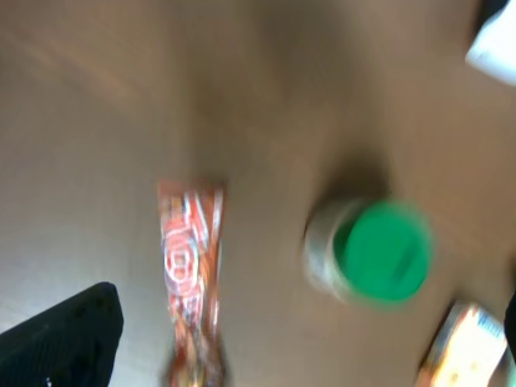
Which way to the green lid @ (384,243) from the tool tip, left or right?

right

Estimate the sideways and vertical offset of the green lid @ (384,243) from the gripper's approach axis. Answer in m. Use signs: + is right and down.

0.049, 0.095

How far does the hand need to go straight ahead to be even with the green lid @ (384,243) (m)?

0.149

